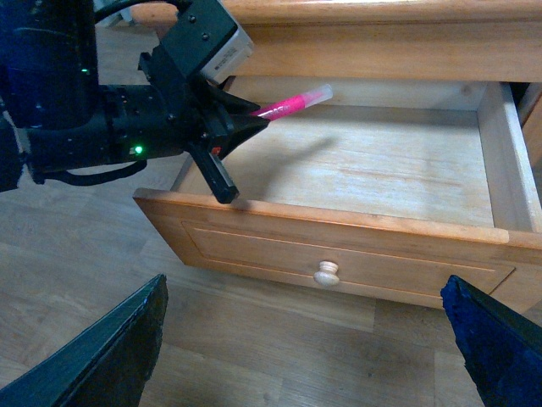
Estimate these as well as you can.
**Are the gripper and the pink marker at (307, 99) aligned to within 16 mm?
a. Yes b. No**
b.

**What is the lateral distance, with direction, from the gripper tips to the drawer knob at (326, 277)?
a. left by 41 mm b. right by 41 mm**
b.

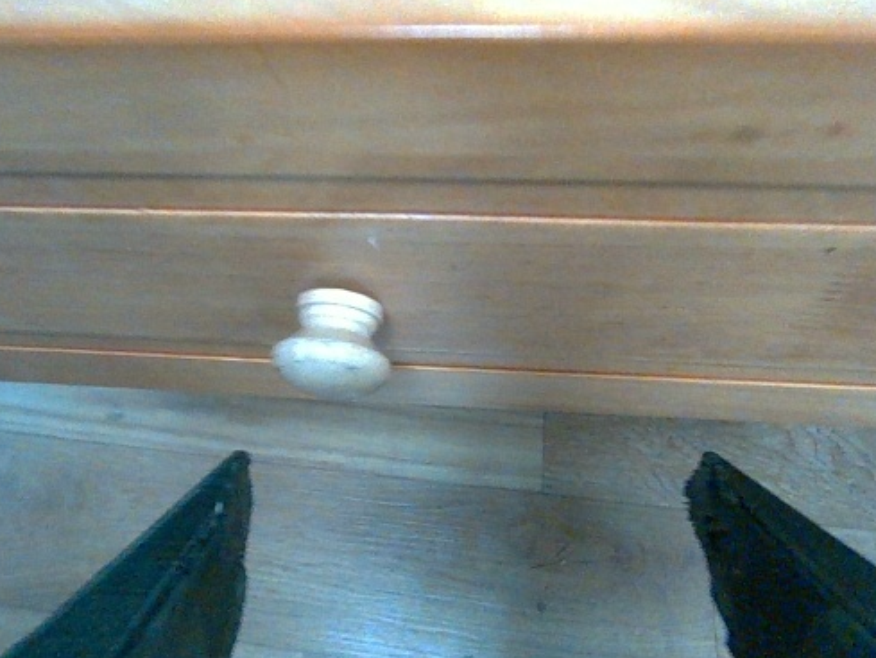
**What is the lateral distance, with direction, from the gripper tips to the drawer knob at (332, 359)?
a. right by 22 mm b. left by 22 mm**
b.

